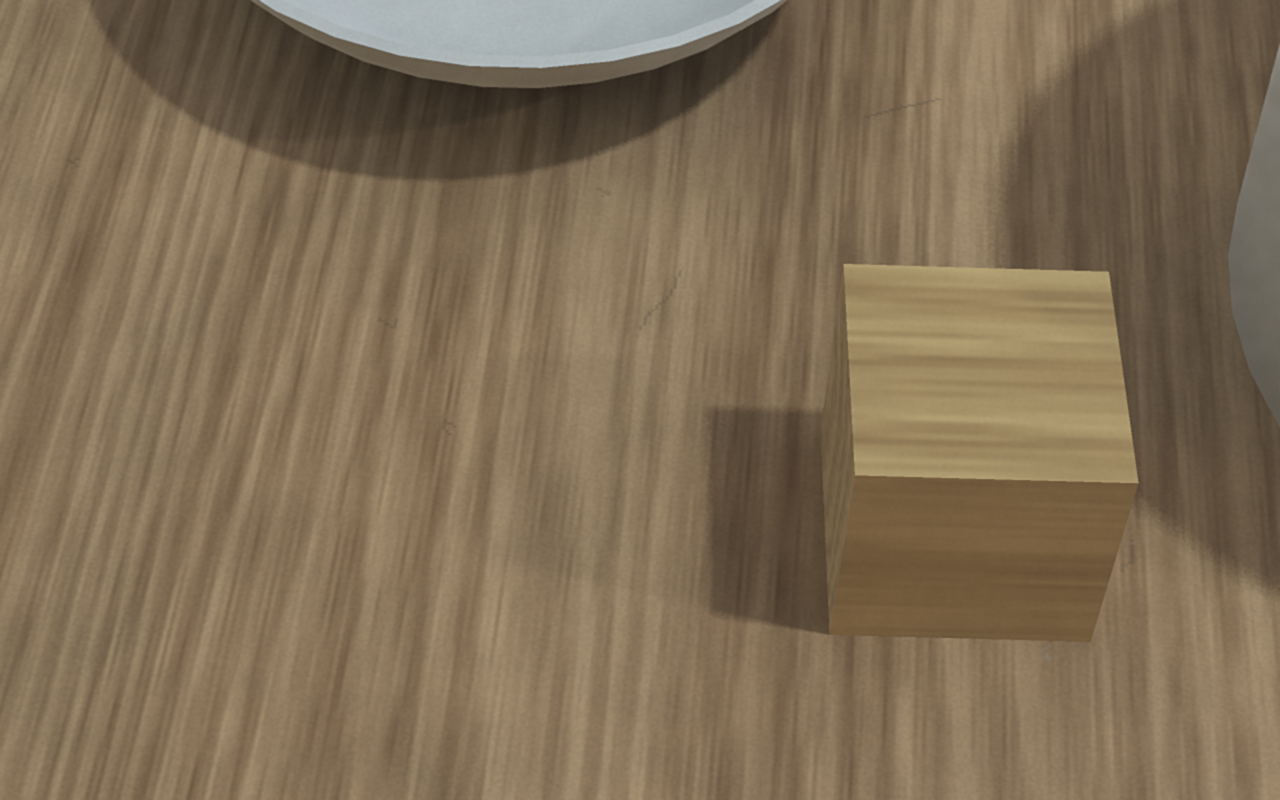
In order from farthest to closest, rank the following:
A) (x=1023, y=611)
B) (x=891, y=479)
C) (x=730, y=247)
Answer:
(x=730, y=247)
(x=1023, y=611)
(x=891, y=479)

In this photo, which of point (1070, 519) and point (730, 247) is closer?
point (1070, 519)

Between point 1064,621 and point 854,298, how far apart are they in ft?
0.213

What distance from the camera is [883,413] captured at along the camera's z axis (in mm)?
410

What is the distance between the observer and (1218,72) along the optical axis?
527mm

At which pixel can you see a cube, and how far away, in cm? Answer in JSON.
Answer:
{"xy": [974, 453], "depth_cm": 40.6}

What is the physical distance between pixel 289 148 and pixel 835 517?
0.467 ft

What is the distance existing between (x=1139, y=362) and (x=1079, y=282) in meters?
0.053

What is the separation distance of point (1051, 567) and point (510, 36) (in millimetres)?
170

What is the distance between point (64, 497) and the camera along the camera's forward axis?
44.9 cm

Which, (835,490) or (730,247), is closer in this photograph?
(835,490)

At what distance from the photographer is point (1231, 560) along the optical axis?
1.473 ft

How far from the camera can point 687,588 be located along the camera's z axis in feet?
1.449

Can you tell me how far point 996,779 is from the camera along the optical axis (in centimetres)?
42.0

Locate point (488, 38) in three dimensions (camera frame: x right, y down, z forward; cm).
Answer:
(-3.1, -7.3, 52.0)

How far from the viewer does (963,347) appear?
41.9 centimetres

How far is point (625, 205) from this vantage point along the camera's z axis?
498 millimetres

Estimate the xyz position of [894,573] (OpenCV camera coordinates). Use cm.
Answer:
(4.2, 2.8, 42.2)
